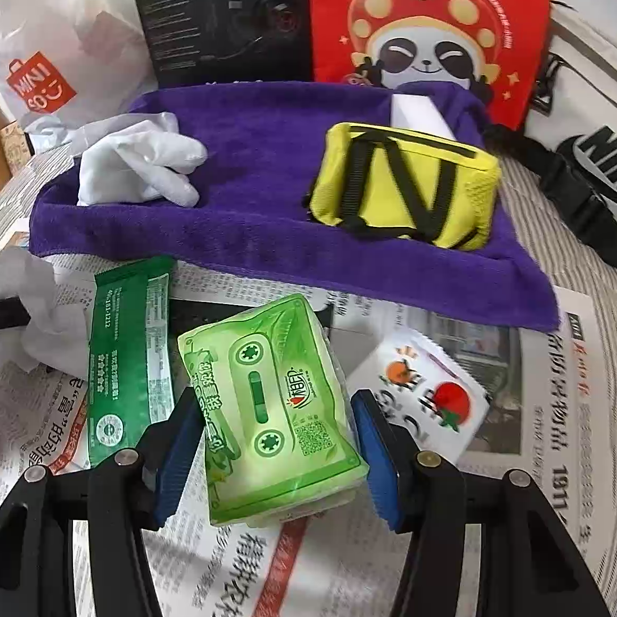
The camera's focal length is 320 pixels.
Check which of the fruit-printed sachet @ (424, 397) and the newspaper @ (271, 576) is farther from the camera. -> the fruit-printed sachet
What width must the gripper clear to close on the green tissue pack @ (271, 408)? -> 4.8 centimetres
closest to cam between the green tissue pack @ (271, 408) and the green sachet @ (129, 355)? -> the green tissue pack
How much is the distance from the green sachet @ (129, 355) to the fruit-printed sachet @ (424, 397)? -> 15.0 centimetres
